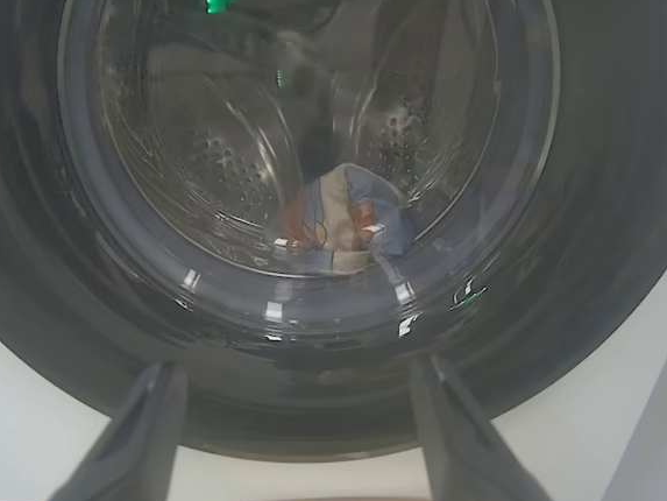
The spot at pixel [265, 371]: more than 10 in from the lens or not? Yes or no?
Yes
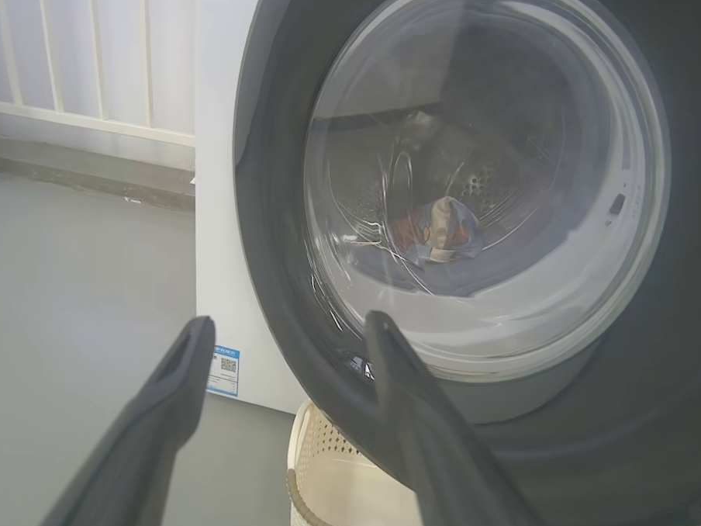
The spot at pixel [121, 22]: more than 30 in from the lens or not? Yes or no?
Yes
